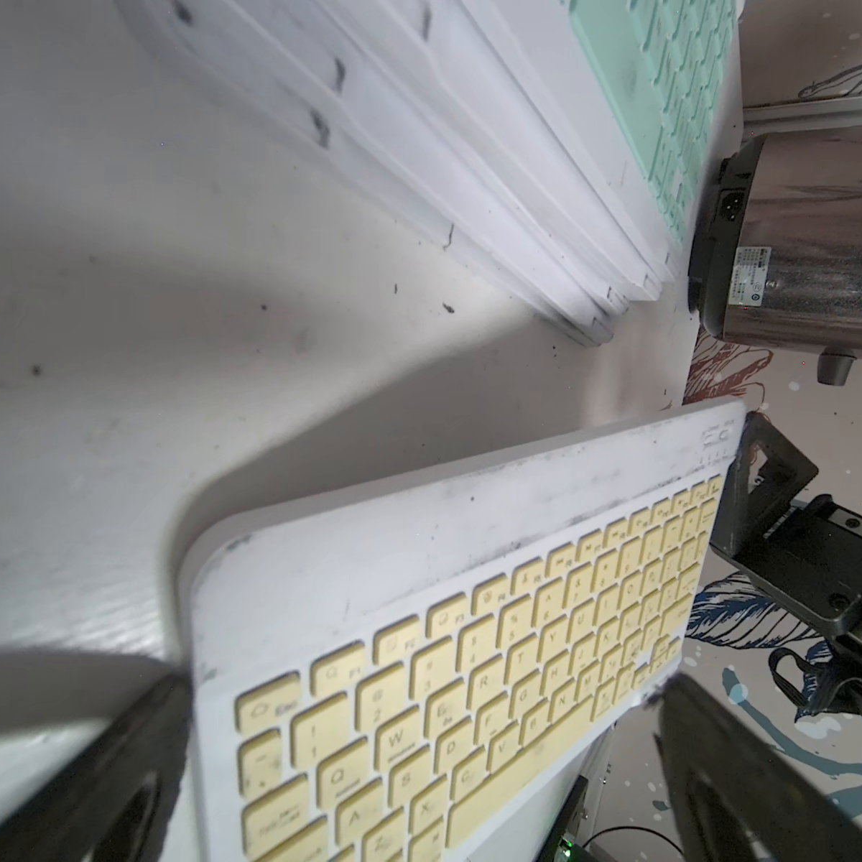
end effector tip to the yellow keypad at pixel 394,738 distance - 4 centimeters.
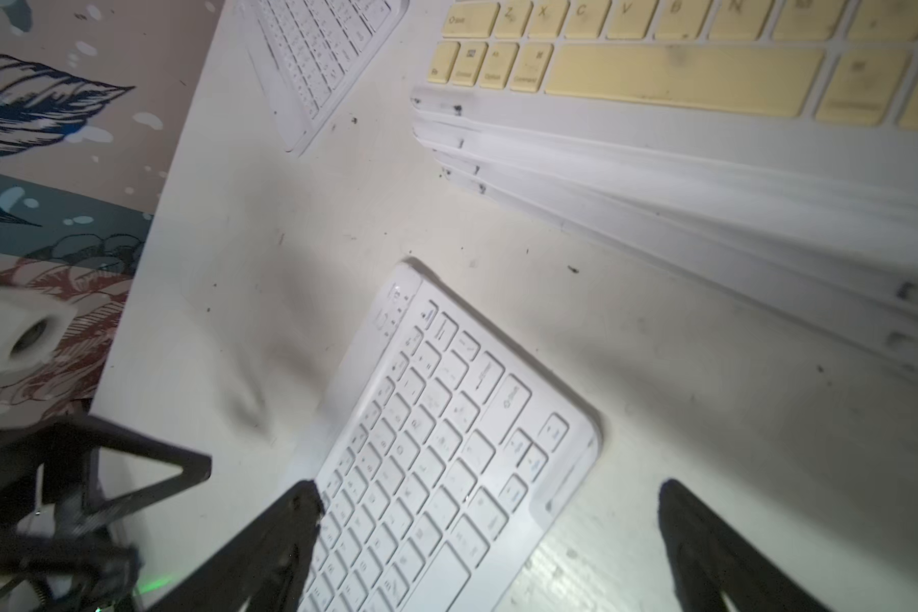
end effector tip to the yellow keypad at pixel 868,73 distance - 15 centimeters.
